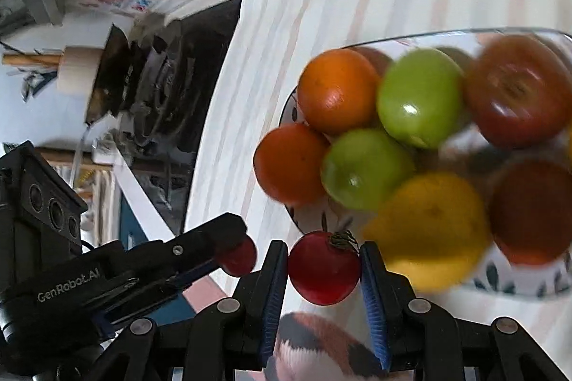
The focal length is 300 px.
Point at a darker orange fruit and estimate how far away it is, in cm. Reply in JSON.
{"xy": [339, 83], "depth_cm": 18.6}
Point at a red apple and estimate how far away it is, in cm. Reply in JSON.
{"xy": [517, 87], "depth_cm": 10.9}
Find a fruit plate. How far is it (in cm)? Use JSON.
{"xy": [565, 271], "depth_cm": 11.6}
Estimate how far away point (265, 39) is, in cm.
33.5
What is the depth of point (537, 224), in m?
0.105
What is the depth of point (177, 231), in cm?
44.0
